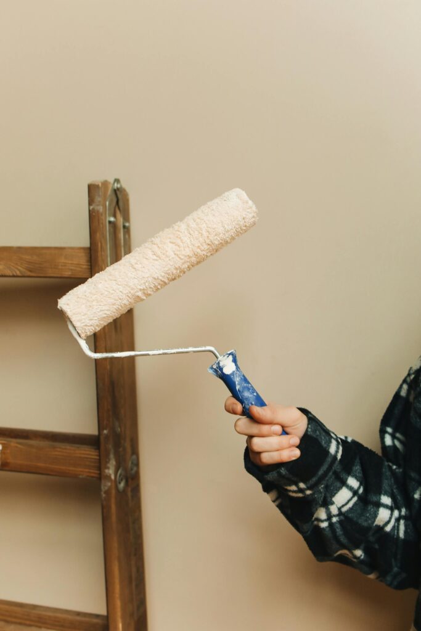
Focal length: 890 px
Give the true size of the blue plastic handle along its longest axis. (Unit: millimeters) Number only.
114

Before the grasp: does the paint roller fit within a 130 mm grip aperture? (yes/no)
No

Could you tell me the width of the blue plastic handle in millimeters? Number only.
24

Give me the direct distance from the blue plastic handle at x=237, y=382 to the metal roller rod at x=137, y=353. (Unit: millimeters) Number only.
123

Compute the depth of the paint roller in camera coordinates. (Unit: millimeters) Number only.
1018

